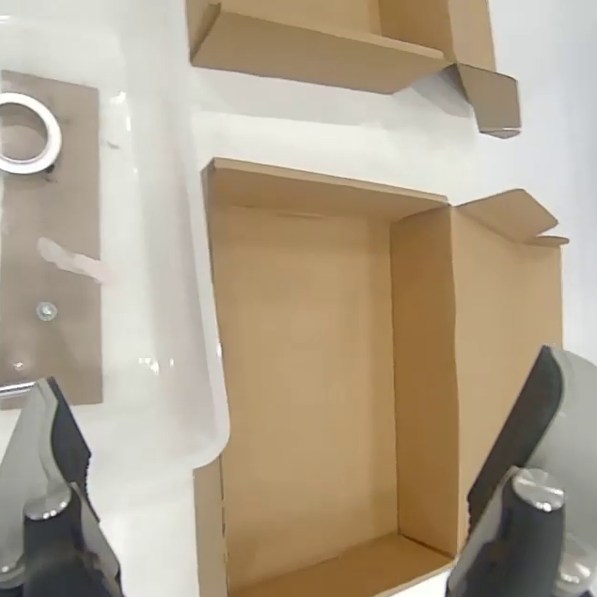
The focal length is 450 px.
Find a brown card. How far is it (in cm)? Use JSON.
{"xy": [50, 212], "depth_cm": 28.7}
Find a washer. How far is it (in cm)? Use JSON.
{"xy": [38, 164], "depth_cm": 27.0}
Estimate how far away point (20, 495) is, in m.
0.088
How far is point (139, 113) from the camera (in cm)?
31.6
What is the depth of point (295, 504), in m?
0.381
